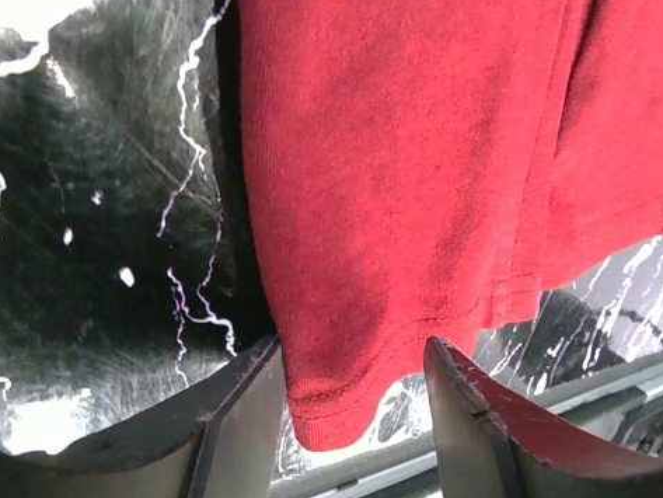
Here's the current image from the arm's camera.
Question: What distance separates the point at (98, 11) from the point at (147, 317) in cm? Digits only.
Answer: 6.3

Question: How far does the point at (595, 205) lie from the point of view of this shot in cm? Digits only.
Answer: 20.9

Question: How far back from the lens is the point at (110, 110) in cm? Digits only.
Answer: 10.2

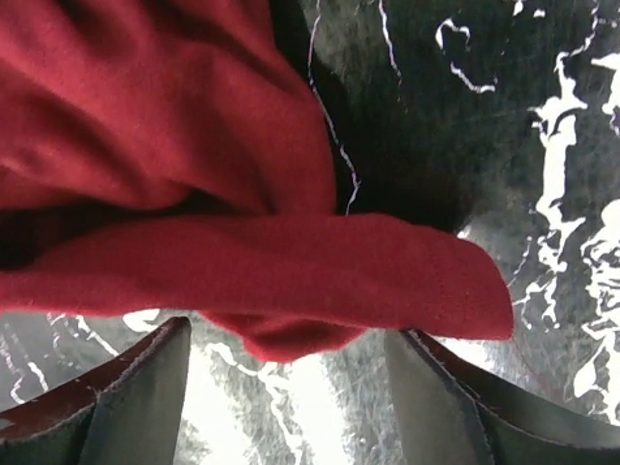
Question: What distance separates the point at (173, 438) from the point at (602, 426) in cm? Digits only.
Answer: 9.7

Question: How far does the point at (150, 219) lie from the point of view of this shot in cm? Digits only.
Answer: 15.4

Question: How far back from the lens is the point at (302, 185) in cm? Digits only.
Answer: 15.1

